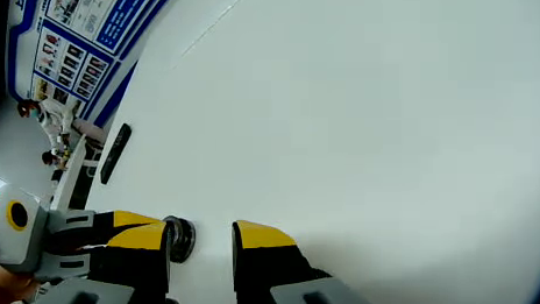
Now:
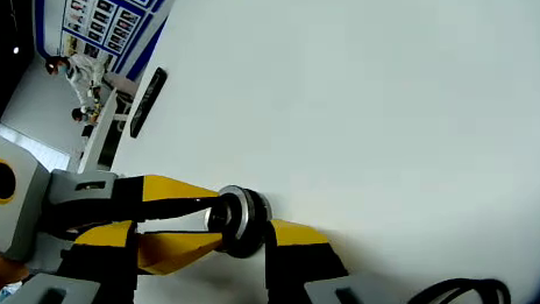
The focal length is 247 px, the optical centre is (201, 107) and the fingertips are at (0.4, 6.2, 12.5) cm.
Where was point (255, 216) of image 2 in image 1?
[186, 234]
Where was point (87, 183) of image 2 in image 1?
[75, 218]
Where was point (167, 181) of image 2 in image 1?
[129, 214]
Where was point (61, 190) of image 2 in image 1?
[56, 223]
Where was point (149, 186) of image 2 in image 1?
[117, 218]
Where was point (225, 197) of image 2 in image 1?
[168, 222]
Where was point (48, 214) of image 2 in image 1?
[47, 240]
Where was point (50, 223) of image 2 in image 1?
[49, 246]
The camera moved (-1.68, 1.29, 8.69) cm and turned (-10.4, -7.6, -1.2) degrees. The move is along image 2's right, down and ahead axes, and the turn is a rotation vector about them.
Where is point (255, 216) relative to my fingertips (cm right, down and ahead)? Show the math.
Match in image 1: (186, 234)
Lens distortion: too large to triangulate
Depth ≈ 12.2 cm
Right of the camera ≈ 2.9 cm
Down from the camera ≈ 5.9 cm
Offset = (right, down, depth) - fingertips = (2.9, 5.9, 12.2) - (0.4, 6.2, 12.5) = (2.5, -0.3, -0.3) cm
Between the fingers? maybe
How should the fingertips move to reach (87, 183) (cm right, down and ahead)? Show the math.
Match in image 1: (75, 218)
Lens distortion: too large to triangulate
Depth ≈ 15.8 cm
Right of the camera ≈ -8.1 cm
Down from the camera ≈ 5.4 cm
Offset = (right, down, depth) - fingertips = (-8.1, 5.4, 15.8) - (0.4, 6.2, 12.5) = (-8.5, -0.8, 3.3) cm
Between the fingers? no
